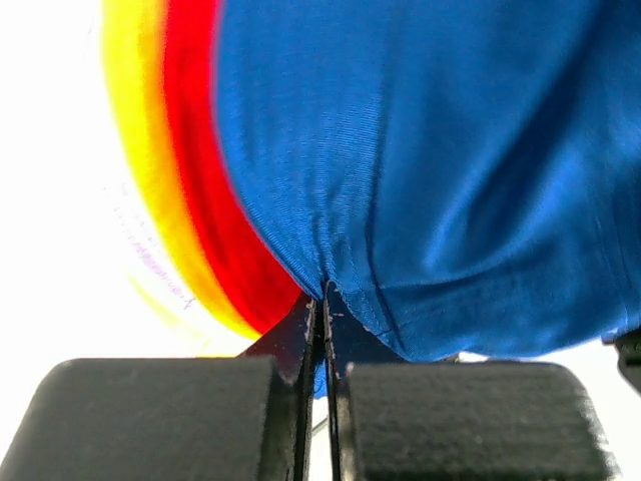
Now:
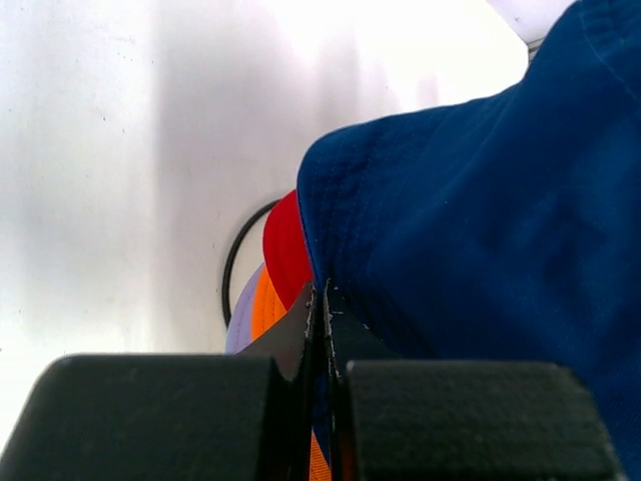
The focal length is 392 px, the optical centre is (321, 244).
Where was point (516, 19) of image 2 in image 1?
out of view
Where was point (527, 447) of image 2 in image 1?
on the gripper
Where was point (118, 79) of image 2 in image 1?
out of view
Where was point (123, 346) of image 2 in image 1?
out of view
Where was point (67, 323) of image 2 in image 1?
out of view
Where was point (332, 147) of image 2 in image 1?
moved
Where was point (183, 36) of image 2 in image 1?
out of view
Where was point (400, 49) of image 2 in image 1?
out of view
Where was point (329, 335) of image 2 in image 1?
on the gripper
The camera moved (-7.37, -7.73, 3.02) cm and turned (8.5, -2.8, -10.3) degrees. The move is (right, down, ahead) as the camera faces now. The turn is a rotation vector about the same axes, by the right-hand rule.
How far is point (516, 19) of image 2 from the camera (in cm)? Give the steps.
In image 1: out of view, so can't triangulate
Depth by eye ≈ 64.0 cm
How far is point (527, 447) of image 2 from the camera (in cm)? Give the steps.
In image 1: it moves with the camera, so can't triangulate
Depth by eye ≈ 3.0 cm
